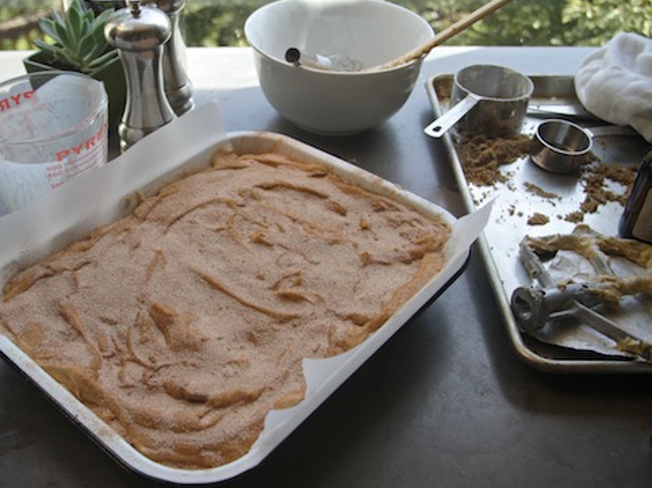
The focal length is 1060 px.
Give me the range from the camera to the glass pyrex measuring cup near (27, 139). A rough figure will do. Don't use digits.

one hundred three centimetres

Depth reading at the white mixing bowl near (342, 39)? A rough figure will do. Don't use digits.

one hundred thirty-one centimetres

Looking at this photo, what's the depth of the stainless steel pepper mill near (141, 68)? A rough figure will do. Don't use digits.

one hundred eleven centimetres

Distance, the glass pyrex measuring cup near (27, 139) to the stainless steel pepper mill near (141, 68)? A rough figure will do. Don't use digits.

fifteen centimetres

